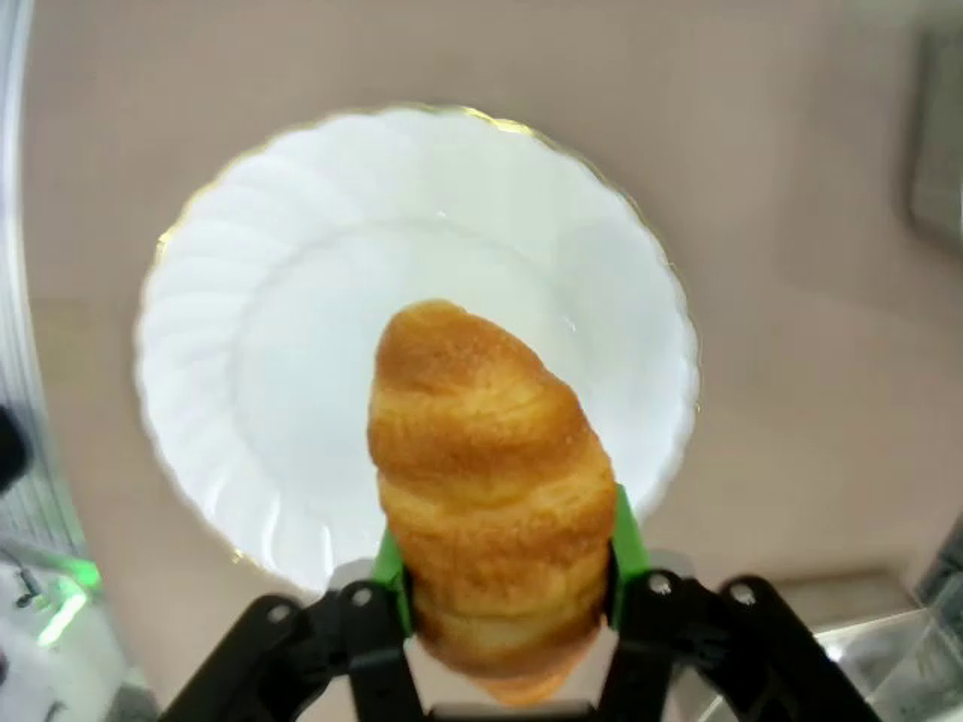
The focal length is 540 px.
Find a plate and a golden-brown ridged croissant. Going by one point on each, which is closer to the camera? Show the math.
Plate: at (363, 214), depth: about 17.4 cm
Golden-brown ridged croissant: at (497, 485), depth: about 10.8 cm
Comparison: 10.8 < 17.4
Answer: golden-brown ridged croissant
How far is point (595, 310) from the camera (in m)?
0.192
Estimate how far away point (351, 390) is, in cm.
20.6
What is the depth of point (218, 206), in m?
0.166
